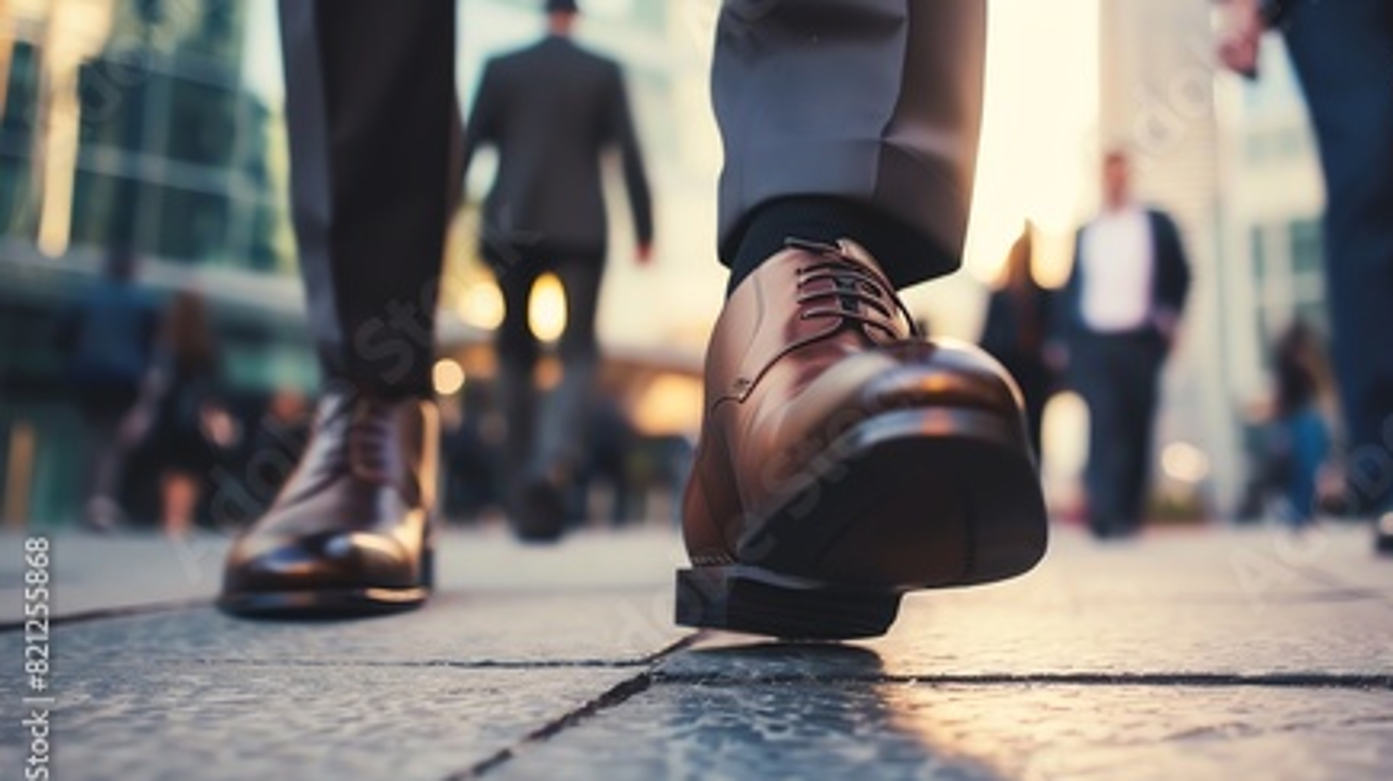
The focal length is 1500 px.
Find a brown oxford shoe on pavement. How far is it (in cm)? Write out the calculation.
Location: (847, 459)
Edge pixels: (840, 244), (856, 635)
Apparent span = √((856 - 840)² + (635 - 244)²) = 391 px
Actual span ≈ 13.0 cm
Depth = focal length · actual span / apparent span = 1500 · 13.0 / 391 = 49.9 cm
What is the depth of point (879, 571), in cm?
49.8
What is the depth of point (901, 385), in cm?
47.5
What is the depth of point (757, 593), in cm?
52.1
